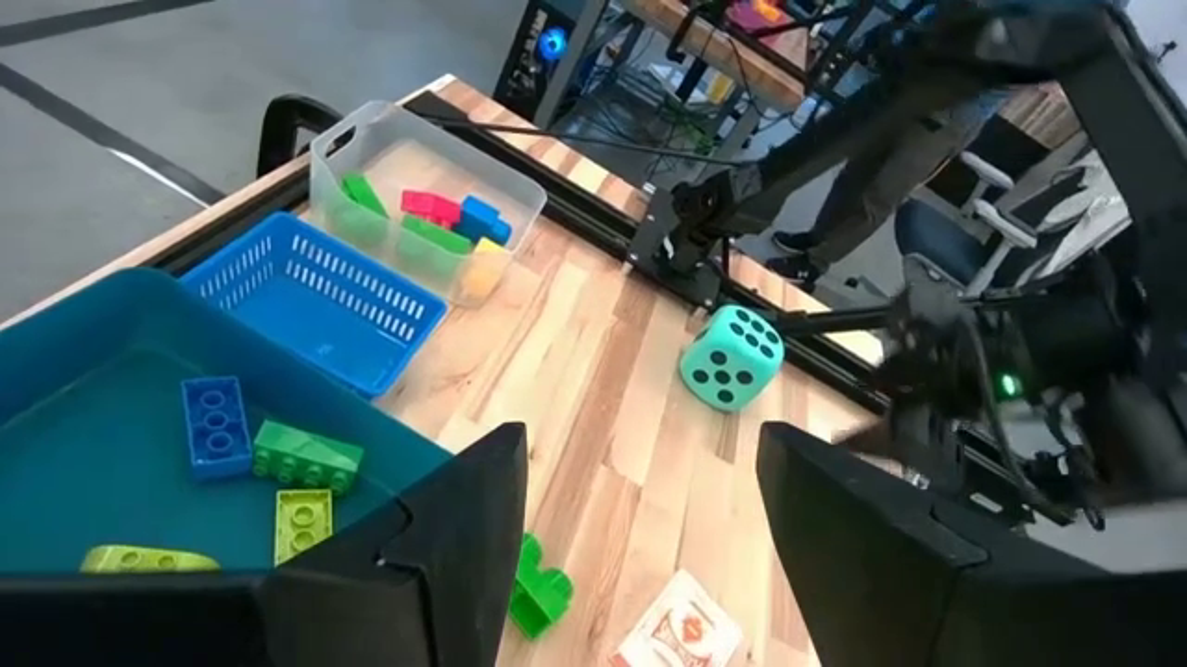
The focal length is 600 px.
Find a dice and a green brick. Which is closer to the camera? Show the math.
Dice: at (731, 360), depth ≈ 59.7 cm
Green brick: at (310, 462), depth ≈ 37.8 cm
Depths: 37.8 < 59.7
Closer: green brick
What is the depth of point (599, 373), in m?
0.599
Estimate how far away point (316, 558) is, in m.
0.059
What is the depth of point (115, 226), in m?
1.412
